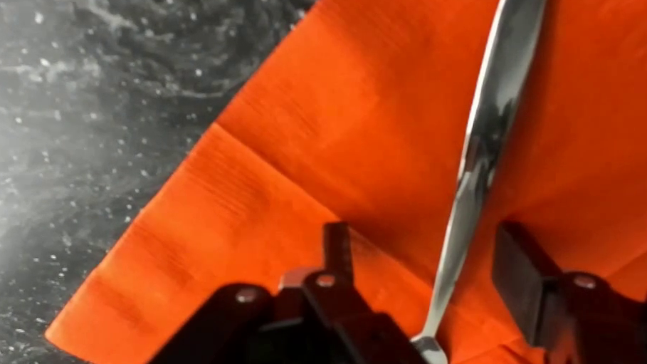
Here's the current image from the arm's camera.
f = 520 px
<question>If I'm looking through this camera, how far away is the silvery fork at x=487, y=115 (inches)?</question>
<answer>5.6 in</answer>
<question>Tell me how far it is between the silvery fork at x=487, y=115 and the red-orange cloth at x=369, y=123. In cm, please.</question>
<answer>3.2 cm</answer>
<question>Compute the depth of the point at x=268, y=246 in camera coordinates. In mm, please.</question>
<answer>175 mm</answer>
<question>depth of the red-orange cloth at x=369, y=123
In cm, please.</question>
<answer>15.0 cm</answer>
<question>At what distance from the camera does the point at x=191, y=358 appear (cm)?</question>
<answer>9.5 cm</answer>
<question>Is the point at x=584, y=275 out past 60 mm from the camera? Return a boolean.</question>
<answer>true</answer>
